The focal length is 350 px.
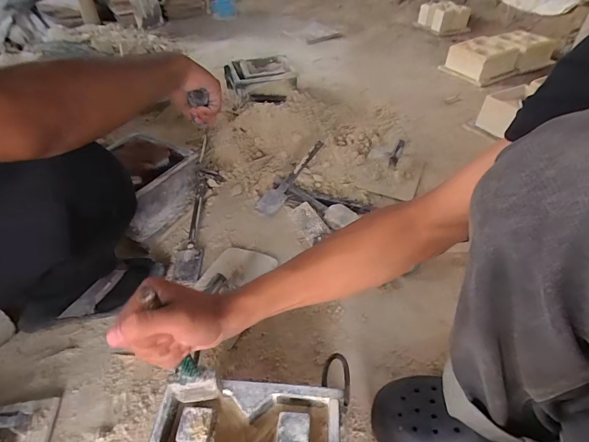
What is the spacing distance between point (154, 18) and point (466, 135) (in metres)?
1.718

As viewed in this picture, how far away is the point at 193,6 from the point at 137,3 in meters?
0.544

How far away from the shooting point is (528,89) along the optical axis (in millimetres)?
1245

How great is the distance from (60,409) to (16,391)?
93mm

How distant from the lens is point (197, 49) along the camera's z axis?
1833 millimetres

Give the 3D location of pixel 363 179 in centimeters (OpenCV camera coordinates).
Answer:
(20.4, -12.2, 103.6)

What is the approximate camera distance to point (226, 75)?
1368 mm

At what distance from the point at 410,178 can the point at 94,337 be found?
0.887 metres

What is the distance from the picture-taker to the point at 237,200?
3.109ft

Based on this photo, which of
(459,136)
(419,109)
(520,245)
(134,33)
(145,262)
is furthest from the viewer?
(134,33)

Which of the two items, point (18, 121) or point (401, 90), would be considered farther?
point (401, 90)

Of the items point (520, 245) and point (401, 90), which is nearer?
point (520, 245)

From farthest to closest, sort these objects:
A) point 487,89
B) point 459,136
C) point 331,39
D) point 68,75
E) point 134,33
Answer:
point 331,39
point 134,33
point 487,89
point 459,136
point 68,75

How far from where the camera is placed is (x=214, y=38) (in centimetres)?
185.0

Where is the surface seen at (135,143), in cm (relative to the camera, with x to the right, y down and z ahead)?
(-39.7, -19.4, 87.2)

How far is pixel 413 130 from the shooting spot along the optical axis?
126.0cm

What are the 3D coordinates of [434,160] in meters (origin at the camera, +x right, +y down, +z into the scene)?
(0.447, -0.195, 1.119)

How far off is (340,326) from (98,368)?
0.438 m

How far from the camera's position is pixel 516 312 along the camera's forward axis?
25.8cm

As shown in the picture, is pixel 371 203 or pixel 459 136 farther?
pixel 459 136

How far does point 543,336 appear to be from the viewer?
23.8cm

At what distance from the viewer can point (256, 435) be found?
0.457 metres

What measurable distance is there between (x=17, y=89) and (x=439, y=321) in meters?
0.709
